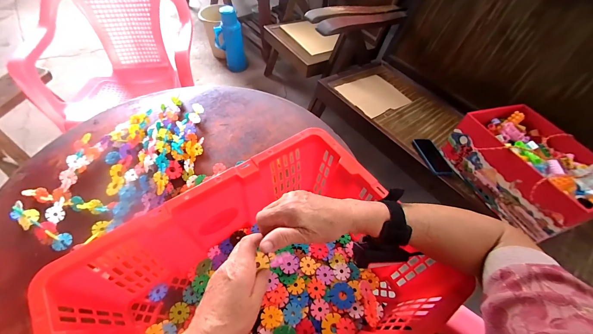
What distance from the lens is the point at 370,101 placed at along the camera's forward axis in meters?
1.20

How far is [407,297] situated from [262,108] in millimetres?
568

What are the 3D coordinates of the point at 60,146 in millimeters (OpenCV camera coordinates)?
(-577, -49, 652)

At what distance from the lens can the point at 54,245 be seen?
19.20 inches

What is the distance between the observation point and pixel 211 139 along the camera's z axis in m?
0.68

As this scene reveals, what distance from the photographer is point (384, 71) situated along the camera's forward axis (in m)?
1.20

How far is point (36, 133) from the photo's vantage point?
133.4cm

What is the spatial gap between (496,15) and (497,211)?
0.71 metres

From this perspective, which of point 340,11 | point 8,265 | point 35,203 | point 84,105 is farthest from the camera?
point 340,11

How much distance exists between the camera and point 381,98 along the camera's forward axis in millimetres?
1166

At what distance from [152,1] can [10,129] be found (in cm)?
100.9

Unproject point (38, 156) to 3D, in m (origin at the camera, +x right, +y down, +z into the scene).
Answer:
(-0.610, -0.025, 0.632)

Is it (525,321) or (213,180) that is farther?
(213,180)

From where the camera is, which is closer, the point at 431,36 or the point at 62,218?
the point at 62,218

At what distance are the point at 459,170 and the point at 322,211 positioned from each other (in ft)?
2.46

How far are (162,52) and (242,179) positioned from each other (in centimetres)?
92.3

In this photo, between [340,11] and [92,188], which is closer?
[92,188]

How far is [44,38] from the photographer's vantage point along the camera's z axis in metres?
0.87

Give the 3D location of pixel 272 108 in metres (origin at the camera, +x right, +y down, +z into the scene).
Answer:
(-0.067, -0.162, 0.748)

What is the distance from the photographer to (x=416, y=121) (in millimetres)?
1039

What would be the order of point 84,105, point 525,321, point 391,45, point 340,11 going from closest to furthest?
point 525,321 < point 84,105 < point 340,11 < point 391,45

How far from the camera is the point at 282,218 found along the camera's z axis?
1.048 feet

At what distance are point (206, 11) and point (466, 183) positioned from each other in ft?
5.20
